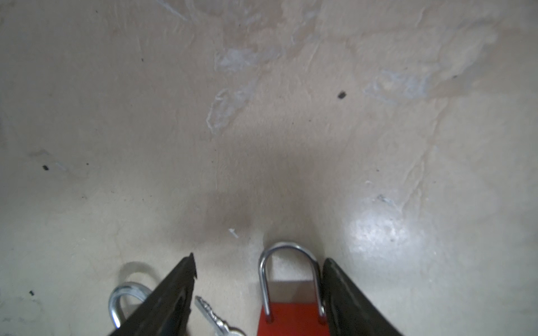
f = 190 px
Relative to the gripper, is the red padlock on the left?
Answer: Nope
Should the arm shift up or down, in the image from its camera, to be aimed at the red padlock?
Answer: down
